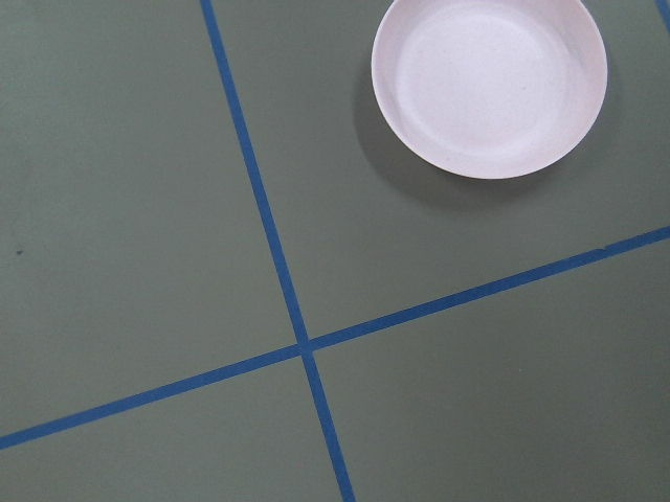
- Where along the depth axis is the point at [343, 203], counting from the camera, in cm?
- 42.9 cm
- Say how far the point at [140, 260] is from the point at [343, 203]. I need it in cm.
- 18.6 cm
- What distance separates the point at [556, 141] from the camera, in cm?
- 42.0 cm
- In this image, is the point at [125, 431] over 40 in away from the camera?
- no
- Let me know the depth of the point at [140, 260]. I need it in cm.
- 42.8 cm
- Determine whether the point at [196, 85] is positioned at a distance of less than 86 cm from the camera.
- yes
